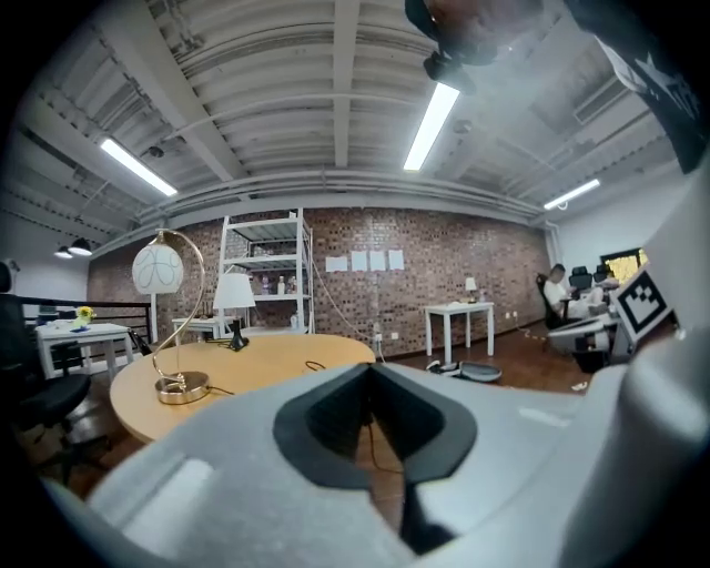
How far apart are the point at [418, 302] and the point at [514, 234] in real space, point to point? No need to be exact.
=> 2.6 metres
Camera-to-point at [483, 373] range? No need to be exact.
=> 1.2 metres
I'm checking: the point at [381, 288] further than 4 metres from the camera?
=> no
